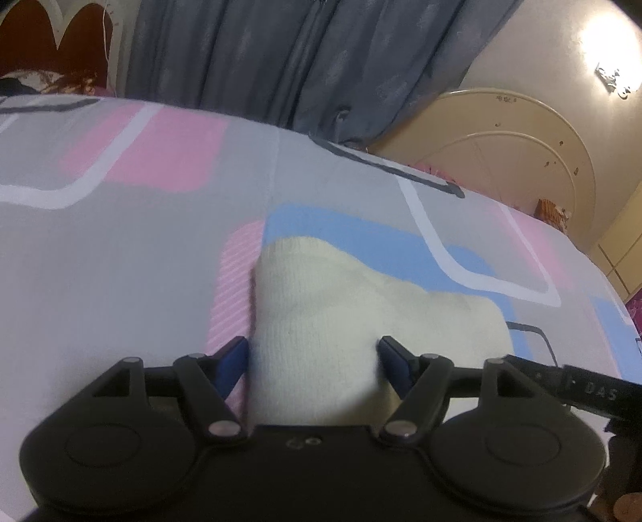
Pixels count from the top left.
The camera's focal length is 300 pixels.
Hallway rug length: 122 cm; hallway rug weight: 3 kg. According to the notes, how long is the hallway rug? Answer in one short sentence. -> The hallway rug is 122 cm long.
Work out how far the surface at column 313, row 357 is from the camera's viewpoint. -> 0.121 meters or so.
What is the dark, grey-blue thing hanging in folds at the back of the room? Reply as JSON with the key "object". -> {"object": "curtain"}
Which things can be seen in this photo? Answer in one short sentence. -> There is a black gripper, a folded cream cloth, a patterned bed sheet, a curtain, headboards and a wall light.
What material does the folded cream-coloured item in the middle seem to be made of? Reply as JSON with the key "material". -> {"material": "fabric"}
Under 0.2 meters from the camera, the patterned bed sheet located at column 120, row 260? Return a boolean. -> True
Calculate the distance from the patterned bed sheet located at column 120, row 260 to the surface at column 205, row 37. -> Looks like 1.080 meters.
